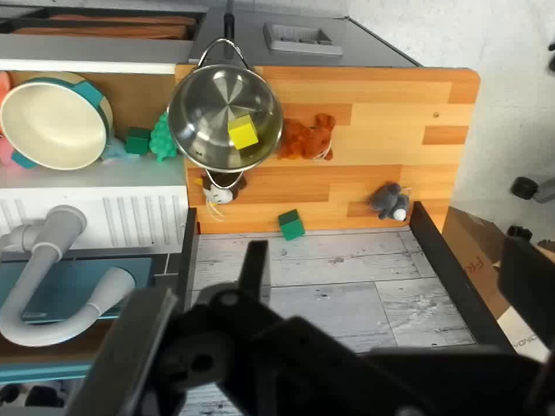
Out of the yellow block at pixel (243,132) and the grey plushy, the one further from the camera is the grey plushy.
The grey plushy measures 2.0 inches across.
The distance from the camera to the green block at pixel (291,225) is 25.1 inches.
